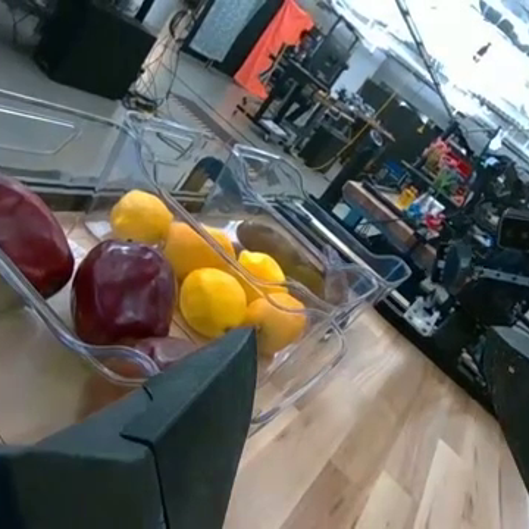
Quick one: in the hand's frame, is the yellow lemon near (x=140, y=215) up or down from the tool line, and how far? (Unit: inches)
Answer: 1.7 inches down
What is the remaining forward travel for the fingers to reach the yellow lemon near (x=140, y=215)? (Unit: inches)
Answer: approximately 12.3 inches
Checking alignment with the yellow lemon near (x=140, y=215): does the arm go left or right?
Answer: left
